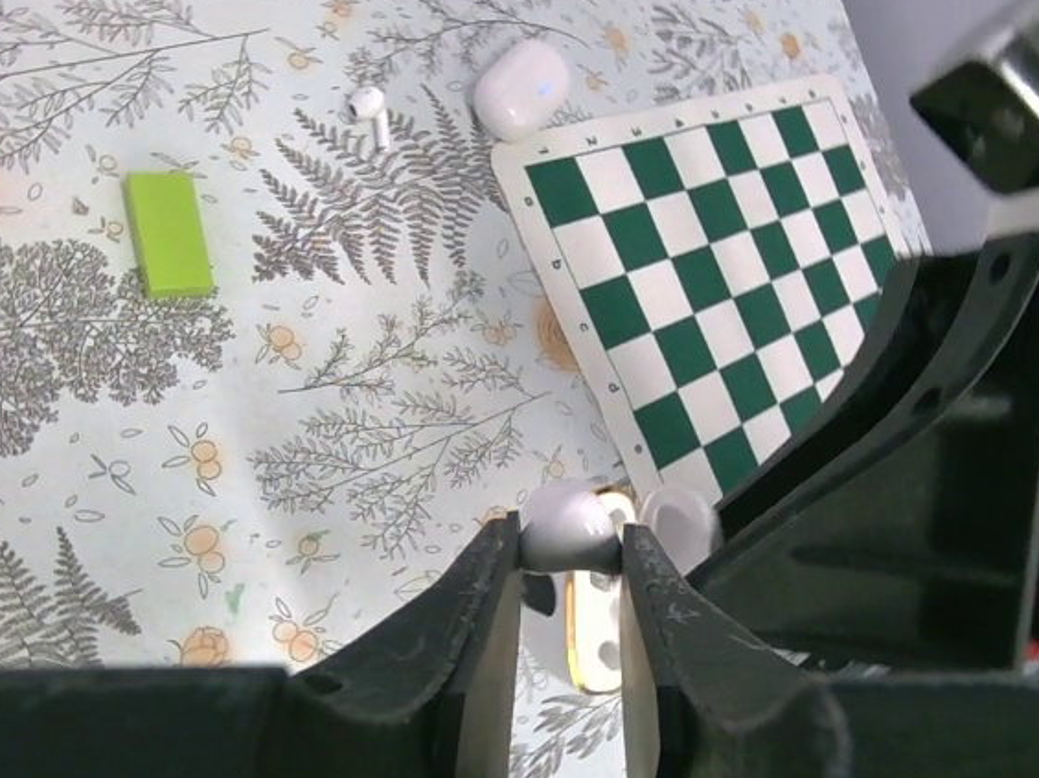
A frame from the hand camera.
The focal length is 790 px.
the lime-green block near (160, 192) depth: 324 millimetres.
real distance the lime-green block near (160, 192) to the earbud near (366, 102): 111 millimetres.
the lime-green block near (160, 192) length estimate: 53 millimetres.
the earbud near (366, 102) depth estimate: 384 millimetres.
